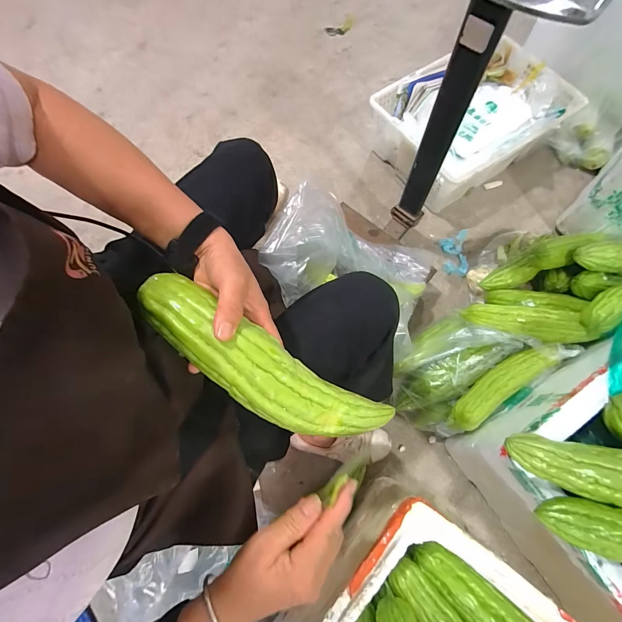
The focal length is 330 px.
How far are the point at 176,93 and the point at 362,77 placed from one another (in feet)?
2.18

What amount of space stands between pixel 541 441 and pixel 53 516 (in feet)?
1.70

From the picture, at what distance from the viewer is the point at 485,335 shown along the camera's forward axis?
66.2 centimetres

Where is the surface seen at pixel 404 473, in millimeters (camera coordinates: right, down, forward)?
(214, 371, 754)

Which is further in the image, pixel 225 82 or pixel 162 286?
pixel 225 82

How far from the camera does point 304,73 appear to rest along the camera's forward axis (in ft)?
3.87

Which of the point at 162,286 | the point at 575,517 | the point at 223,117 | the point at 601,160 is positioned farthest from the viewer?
the point at 223,117

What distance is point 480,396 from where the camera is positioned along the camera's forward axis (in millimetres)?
642

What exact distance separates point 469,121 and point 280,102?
62.0 centimetres

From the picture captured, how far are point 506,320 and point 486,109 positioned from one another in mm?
711

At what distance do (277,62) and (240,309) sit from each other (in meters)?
1.34

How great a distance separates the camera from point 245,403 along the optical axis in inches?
11.63

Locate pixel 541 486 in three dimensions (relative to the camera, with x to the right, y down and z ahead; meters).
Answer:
(0.327, 0.248, 0.467)

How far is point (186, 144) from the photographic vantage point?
1.18 metres

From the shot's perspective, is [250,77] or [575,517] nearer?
[575,517]

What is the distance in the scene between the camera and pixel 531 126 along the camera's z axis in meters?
0.91

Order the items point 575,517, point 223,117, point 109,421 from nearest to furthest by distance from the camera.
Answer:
point 109,421 < point 575,517 < point 223,117

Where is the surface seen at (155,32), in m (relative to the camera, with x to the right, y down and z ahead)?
(-0.652, -1.171, 1.384)

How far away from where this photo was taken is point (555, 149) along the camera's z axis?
1013 millimetres

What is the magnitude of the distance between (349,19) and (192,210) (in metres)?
1.43

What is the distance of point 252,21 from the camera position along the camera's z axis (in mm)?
1302

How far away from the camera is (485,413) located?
647mm

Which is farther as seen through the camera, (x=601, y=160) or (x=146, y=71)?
(x=146, y=71)
